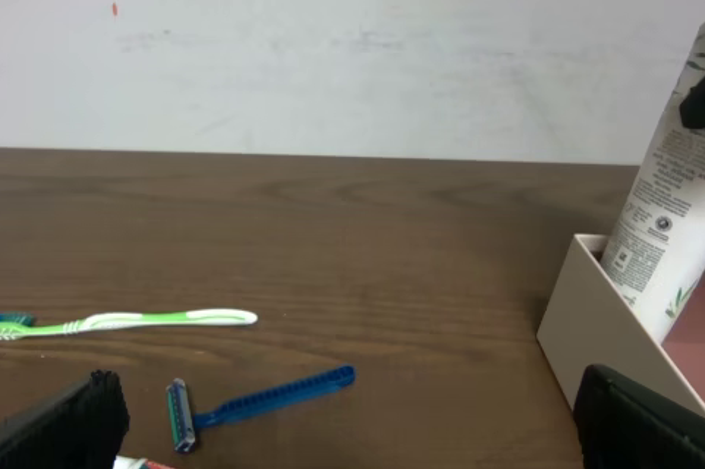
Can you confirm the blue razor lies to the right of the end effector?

No

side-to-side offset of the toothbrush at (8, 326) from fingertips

232 millimetres left

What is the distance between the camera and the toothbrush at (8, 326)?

~330 millimetres

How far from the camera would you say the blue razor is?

~285 millimetres

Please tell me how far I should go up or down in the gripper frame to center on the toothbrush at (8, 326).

137 millimetres down

